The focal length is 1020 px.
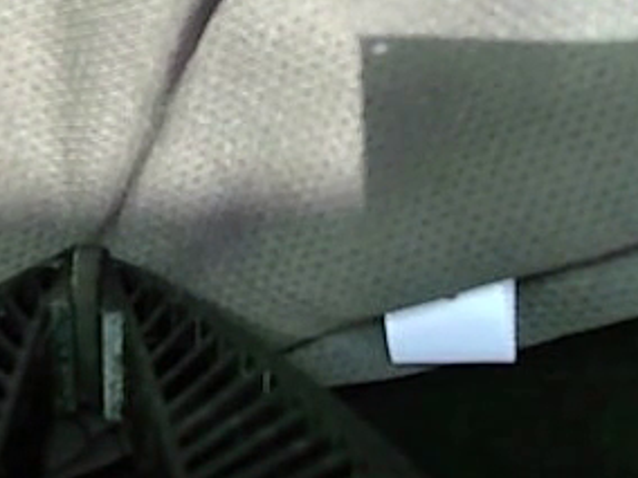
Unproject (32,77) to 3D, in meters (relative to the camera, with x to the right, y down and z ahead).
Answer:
(-0.034, -0.019, 0.119)

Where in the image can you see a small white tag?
(452, 328)

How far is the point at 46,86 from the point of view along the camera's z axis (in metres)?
0.119

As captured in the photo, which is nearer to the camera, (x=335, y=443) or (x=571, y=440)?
(x=335, y=443)

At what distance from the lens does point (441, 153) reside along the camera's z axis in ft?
0.416

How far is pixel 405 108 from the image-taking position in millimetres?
125

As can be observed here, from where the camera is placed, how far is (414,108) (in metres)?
0.125

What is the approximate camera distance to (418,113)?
126 millimetres

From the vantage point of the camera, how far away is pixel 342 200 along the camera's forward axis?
0.126 meters

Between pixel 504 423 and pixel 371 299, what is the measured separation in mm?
36

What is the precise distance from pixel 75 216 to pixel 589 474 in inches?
3.32

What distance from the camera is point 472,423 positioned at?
0.505 ft

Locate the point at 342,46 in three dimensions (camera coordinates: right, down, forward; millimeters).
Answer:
(3, -23, 121)

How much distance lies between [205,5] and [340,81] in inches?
0.74

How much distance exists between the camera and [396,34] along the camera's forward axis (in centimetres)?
12.2

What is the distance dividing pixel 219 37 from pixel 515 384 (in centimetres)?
6.7
